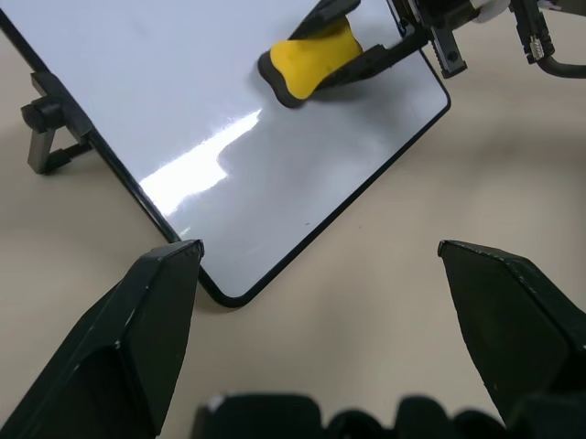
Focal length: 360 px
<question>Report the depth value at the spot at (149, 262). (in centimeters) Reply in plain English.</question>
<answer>The spot at (149, 262) is at a depth of 7.7 centimeters.</answer>
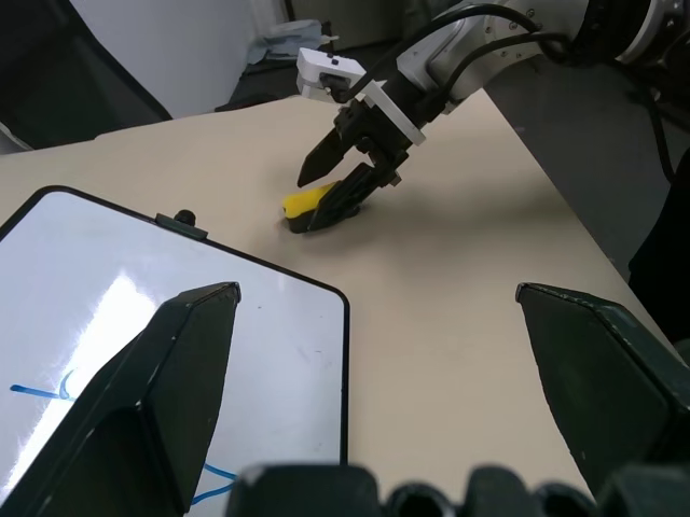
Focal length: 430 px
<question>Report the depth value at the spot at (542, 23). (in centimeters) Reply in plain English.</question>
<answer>The spot at (542, 23) is at a depth of 27.0 centimeters.</answer>
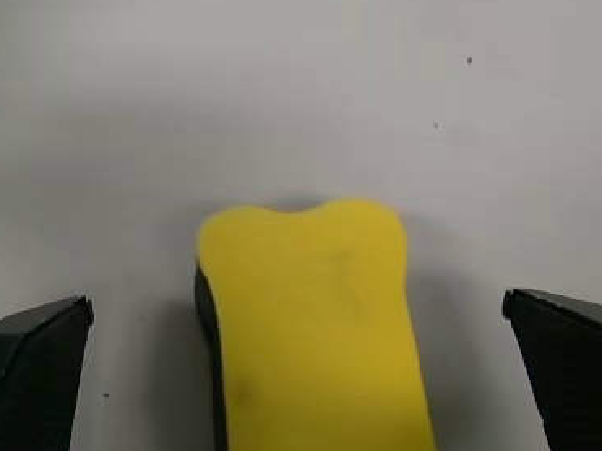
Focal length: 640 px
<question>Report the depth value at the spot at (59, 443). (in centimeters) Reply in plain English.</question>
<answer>The spot at (59, 443) is at a depth of 8.2 centimeters.</answer>
